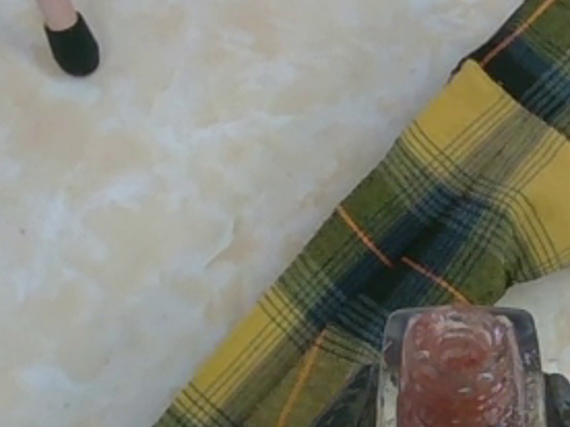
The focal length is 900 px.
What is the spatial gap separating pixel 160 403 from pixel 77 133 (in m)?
0.132

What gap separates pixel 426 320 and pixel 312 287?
0.746 ft

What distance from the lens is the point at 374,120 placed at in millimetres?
428

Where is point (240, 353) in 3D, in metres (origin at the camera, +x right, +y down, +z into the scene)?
(-0.015, 0.052, 0.338)

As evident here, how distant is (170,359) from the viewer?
15.07 inches

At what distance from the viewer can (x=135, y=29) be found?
453 mm

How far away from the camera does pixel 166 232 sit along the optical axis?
40.8cm

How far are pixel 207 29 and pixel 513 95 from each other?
161 millimetres

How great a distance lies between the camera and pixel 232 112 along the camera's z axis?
0.432 meters

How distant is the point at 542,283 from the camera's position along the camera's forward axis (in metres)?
0.391

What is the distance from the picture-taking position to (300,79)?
43.9cm

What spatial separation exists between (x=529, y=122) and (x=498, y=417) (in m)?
0.268

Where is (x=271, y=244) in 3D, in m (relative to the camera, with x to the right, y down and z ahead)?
(-0.004, 0.014, 0.404)

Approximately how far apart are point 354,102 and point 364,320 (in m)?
0.133

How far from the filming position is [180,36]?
1.478 feet

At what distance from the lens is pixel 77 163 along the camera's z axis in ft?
1.387

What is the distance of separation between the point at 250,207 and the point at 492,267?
0.391 feet

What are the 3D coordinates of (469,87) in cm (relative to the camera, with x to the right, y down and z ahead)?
(7.7, -5.2, 36.6)
